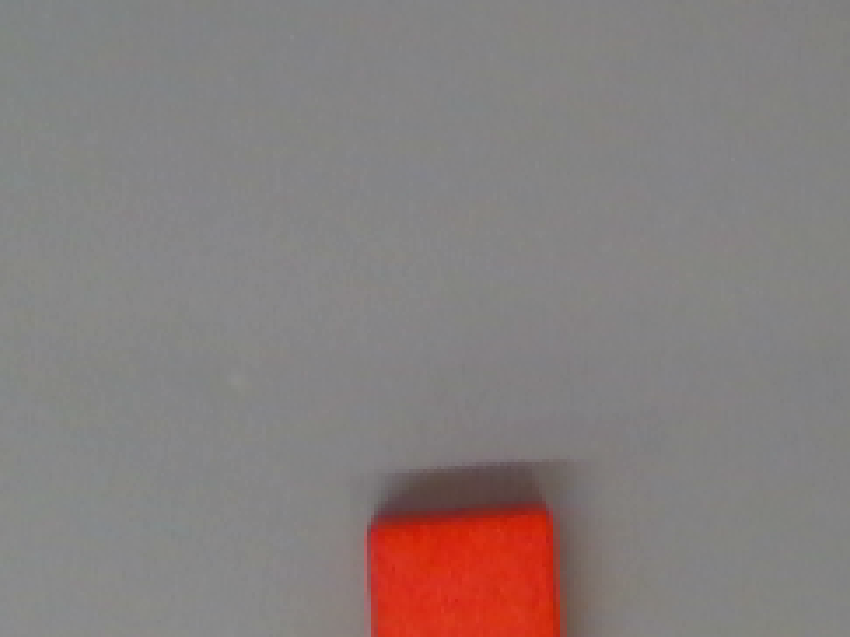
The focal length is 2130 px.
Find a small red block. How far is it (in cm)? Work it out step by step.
Position in the image: (459, 582)
Edge pixels: (373, 615), (558, 602)
Apparent span = sqrt((558 - 373)^2 + (615 - 602)^2) = 185 px
True span ≈ 4.4 cm
Distance from the camera = focal length * true span / apparent span = 2130 * 4.4 / 185 = 50.7 cm
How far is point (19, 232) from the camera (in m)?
0.531
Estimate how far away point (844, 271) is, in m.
0.539
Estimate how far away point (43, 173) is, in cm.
53.2
